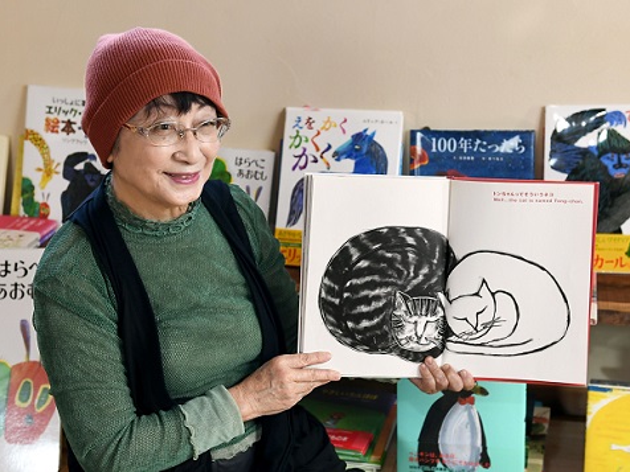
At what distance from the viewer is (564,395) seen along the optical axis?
8.72ft

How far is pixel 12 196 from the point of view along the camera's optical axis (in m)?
2.68

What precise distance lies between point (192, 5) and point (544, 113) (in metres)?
0.90

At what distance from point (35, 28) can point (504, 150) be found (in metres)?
1.24

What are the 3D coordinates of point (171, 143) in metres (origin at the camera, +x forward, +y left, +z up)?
(1.45, 0.21, 0.13)

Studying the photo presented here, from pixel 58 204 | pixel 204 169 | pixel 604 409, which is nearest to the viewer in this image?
pixel 204 169

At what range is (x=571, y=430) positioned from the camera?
2.59 m

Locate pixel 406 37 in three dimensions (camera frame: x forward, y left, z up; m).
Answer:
(2.41, -0.22, 0.48)

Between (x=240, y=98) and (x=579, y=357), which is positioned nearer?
(x=579, y=357)

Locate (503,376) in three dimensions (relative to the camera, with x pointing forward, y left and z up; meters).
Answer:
(1.66, -0.31, -0.23)

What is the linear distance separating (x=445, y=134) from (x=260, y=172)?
18.7 inches

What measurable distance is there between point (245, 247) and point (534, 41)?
1.06 meters

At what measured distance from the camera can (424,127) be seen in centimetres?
245

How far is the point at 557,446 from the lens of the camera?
2516 millimetres

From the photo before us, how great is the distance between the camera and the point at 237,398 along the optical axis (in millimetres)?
1523

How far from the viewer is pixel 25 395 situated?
94.7 inches

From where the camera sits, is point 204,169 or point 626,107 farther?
point 626,107

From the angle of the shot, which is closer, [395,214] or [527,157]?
[395,214]

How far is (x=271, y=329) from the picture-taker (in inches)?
63.7

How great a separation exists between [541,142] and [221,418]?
124 cm

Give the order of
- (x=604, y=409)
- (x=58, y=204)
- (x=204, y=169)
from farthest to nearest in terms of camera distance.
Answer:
(x=58, y=204)
(x=604, y=409)
(x=204, y=169)

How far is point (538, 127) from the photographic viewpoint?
7.87ft

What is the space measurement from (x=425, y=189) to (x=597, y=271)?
0.90 m
